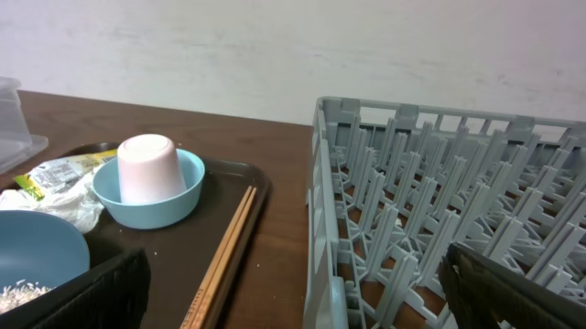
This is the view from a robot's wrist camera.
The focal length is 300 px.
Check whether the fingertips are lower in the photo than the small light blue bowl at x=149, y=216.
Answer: yes
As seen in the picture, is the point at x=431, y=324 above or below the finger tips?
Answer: below
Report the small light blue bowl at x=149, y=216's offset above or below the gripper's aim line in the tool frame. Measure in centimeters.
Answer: down: 10.8 centimeters
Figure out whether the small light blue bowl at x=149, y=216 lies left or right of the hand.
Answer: left
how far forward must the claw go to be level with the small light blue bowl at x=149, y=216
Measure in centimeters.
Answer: 18.6 centimeters
